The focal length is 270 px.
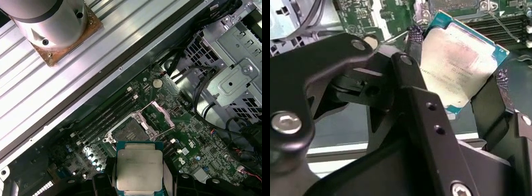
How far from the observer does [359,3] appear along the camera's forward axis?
1.057 ft

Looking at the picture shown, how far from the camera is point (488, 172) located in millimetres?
81

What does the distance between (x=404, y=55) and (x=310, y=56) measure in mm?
39

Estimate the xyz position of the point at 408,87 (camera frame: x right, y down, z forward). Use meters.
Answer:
(0.003, -0.004, 0.092)

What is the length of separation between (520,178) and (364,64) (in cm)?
6.8

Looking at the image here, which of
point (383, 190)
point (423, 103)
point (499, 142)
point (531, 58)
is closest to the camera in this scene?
point (383, 190)

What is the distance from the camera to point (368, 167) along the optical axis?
0.067m

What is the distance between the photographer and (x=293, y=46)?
35.2 cm

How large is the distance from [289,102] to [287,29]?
0.720 feet

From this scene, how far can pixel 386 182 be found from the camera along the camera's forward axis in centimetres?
6.6

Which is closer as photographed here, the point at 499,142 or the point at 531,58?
the point at 499,142

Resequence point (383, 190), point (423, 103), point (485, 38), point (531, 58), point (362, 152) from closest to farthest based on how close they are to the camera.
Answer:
1. point (383, 190)
2. point (423, 103)
3. point (485, 38)
4. point (362, 152)
5. point (531, 58)

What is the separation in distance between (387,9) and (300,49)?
0.820 ft

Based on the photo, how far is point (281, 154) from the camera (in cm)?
6.2

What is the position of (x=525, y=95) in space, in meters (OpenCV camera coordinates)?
(0.130, -0.002, 0.266)

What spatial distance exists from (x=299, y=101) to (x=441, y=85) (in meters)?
0.092

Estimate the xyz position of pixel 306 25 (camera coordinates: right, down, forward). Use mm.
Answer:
(-95, -74, 279)

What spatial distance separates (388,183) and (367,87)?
0.049 metres

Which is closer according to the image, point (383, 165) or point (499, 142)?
point (383, 165)

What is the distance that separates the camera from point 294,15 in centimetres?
26.5

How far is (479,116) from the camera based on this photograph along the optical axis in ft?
0.468

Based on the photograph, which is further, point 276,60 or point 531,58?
point 531,58

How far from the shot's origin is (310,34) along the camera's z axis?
371 mm
